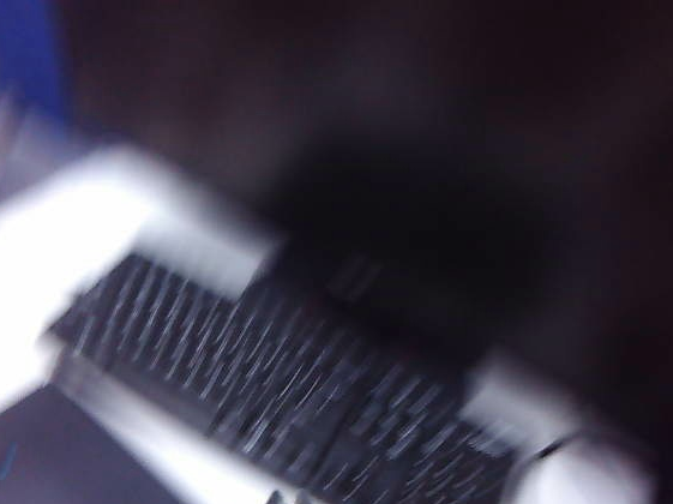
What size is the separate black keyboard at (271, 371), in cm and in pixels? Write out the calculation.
Actual span ≈ 42.8 cm
Edges: (106, 276), (497, 503)
Span in the image = √((497 − 106)² + (503 − 276)²) = 452 px
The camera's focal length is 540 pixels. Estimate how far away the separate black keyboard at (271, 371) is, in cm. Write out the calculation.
Distance from the camera = focal length × actual span ÷ span in the image = 540 × 42.8 ÷ 452 = 51.1 cm
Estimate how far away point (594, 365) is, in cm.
37.2
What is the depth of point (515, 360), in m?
0.402
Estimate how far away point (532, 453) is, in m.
0.540
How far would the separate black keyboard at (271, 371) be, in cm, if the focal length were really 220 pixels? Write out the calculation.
Distance from the camera = focal length × actual span ÷ span in the image = 220 × 42.8 ÷ 452 = 20.8 cm
